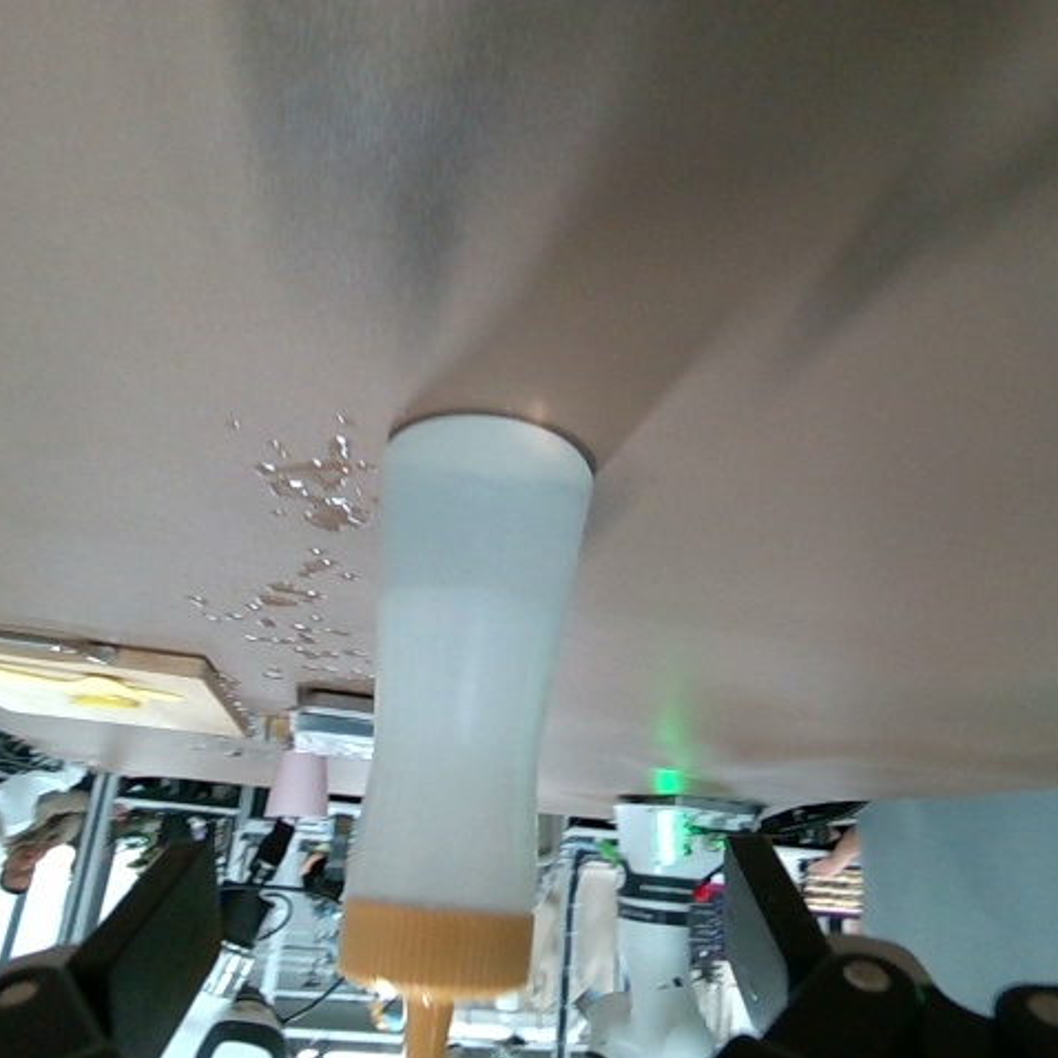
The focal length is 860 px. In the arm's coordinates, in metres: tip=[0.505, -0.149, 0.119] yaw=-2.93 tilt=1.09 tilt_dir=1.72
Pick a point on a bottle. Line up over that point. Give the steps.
Bottle: pixel (472, 662)
Where the gripper would land: (536, 303)
Gap right in the image ≈ -0.010 m
Gap up in the image ≈ -0.064 m
Image right, in the arm's axes = (cos(yaw), sin(yaw)) = (cos(-2.93), sin(-2.93)) = (-0.978, -0.210)
Image up, in the arm's axes = (-sin(yaw), cos(yaw)) = (0.210, -0.978)
Move = gap right × image right + gap up × image up = -0.010 × (-0.978, -0.210) + (-0.064) × (0.210, -0.978) = (-0.004, 0.065) m
Target = tip + move = (0.505, -0.149) + (-0.004, 0.065) = (0.501, -0.084) m
Distance to move = √((-0.004)² + 0.065²) = 0.065 m
Lined up to begin with (within 0.02 m)? 0.065 ≥ 0.02, so no
